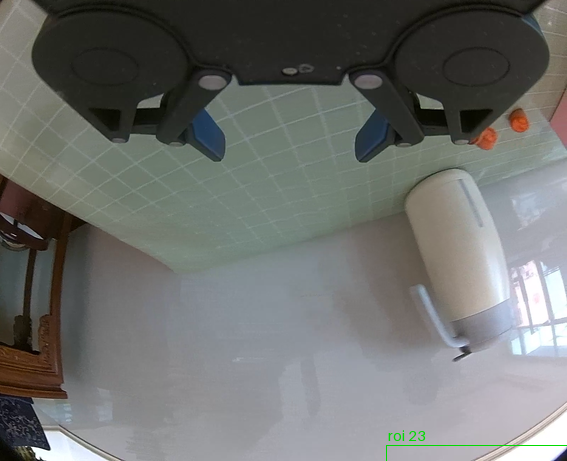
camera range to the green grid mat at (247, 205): 34.1 cm
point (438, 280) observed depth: 31.5 cm
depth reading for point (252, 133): 23.2 cm
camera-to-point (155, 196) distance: 28.5 cm
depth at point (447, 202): 31.6 cm
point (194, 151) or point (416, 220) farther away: point (416, 220)
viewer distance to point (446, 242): 30.8 cm
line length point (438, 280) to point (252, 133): 30.2 cm
